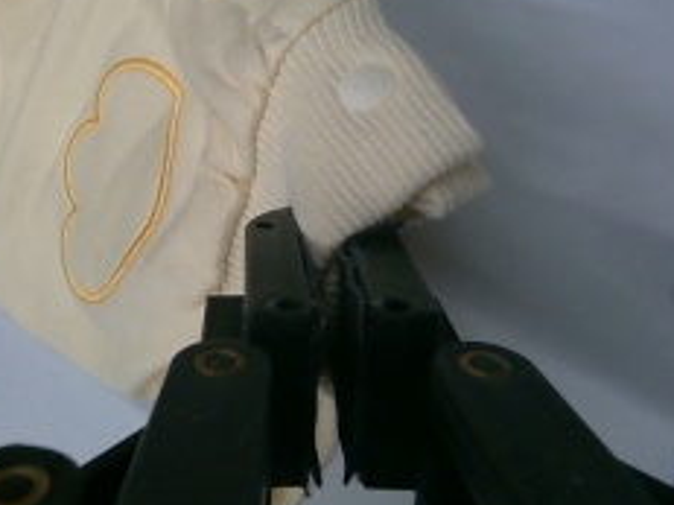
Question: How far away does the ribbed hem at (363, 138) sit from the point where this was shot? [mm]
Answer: 94 mm

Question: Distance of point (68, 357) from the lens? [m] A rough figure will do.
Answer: 0.18 m

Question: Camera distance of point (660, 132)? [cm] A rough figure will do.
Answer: 13 cm

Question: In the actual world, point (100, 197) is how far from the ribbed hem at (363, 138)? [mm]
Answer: 99 mm

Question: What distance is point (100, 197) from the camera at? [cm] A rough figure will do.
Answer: 17 cm

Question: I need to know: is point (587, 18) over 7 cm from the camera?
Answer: yes

